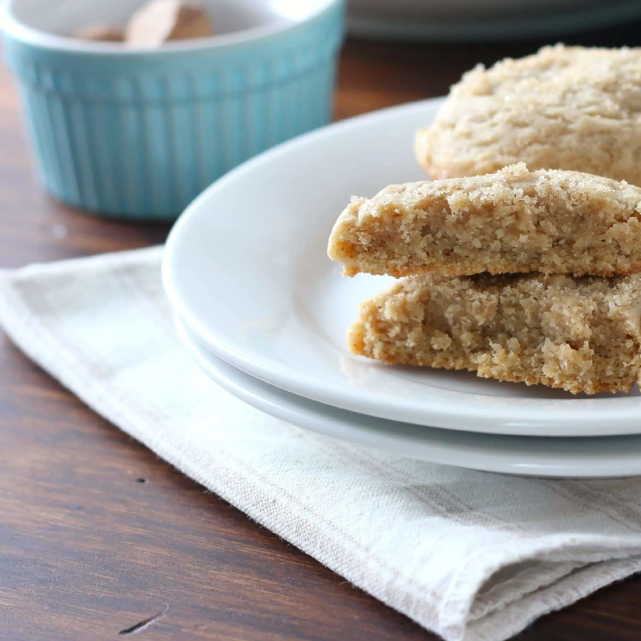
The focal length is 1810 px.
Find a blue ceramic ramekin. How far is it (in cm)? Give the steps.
Position in the image: (176, 85)
Edges: (22, 107), (342, 21)
Size in the image = √((342 − 22)² + (107 − 21)²) = 331 px
Actual size ≈ 9.1 cm
Distance = focal length × actual size / size in the image = 1810 × 9.1 / 331 = 49.8 cm
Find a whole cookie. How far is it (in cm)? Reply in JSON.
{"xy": [594, 118], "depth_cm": 40.9}
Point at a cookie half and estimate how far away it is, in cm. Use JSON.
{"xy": [514, 226], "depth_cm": 37.3}
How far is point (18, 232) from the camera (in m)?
0.497
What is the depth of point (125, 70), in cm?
48.0
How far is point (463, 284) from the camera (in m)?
0.384
